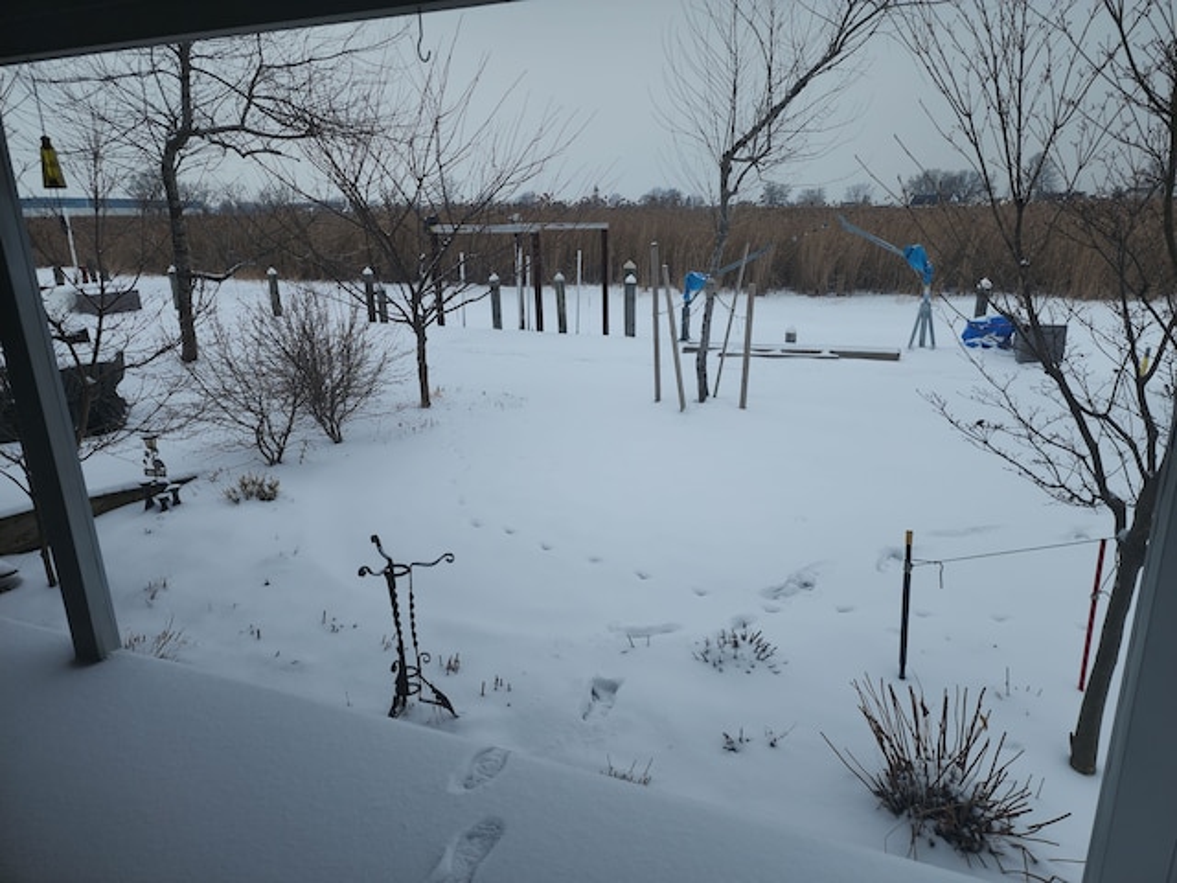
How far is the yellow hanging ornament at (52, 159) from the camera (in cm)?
281.4
